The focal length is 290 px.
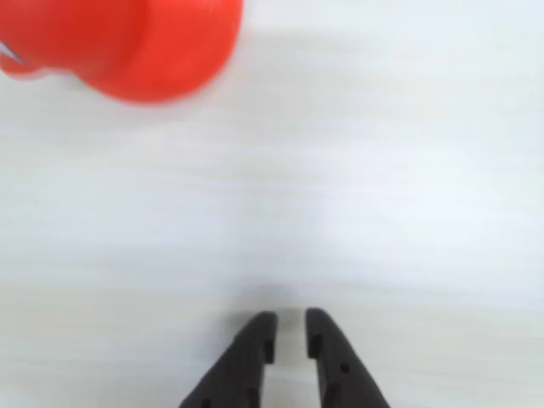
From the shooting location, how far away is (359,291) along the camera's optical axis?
117 mm

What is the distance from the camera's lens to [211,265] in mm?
121

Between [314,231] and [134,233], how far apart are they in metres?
0.075

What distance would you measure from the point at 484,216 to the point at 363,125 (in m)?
0.060

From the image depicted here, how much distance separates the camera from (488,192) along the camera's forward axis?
0.391ft

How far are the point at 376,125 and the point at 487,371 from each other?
10.6 centimetres

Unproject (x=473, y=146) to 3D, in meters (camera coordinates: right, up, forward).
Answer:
(0.093, 0.031, 0.121)

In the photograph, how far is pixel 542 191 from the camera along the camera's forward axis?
0.386 feet

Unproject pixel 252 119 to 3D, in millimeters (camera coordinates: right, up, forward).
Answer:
(2, 45, 127)

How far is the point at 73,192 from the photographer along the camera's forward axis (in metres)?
0.127

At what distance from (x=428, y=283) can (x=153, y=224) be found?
113 millimetres

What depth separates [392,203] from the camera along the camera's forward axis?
0.120m

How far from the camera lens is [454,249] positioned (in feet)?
0.384

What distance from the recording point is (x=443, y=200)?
0.393 ft

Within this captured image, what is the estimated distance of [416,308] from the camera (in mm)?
115

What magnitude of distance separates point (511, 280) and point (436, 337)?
0.124ft

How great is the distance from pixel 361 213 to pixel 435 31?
0.085 metres

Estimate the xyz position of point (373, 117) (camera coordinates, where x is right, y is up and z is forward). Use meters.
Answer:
(0.053, 0.044, 0.125)
